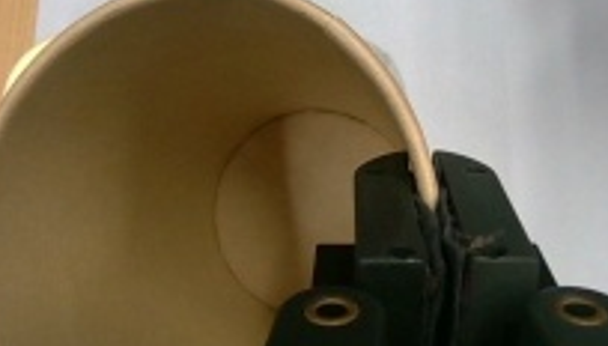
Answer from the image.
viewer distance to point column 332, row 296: 75 mm
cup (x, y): column 159, row 201
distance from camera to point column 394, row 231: 84 mm
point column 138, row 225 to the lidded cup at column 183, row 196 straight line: no lidded cup in this image
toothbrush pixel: can't see any toothbrush
